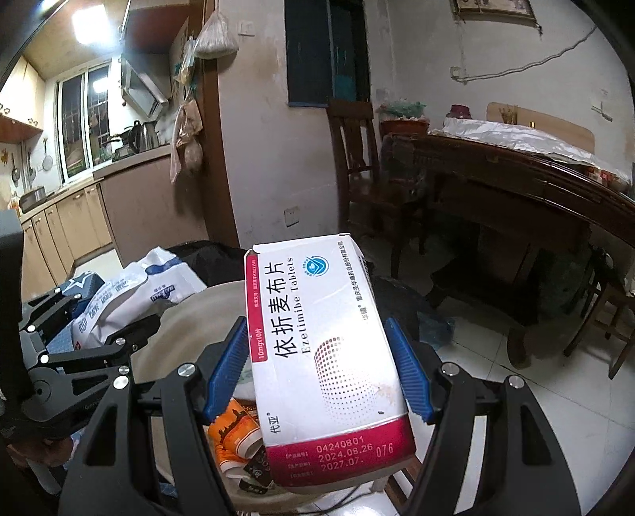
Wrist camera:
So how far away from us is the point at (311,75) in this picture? 40.2 in.
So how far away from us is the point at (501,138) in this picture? 25.4 in.
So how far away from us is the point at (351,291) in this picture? 4.4 in.
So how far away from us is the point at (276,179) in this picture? 42.9 in.
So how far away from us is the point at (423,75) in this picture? 47.4 in.
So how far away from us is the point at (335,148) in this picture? 49.0 in.
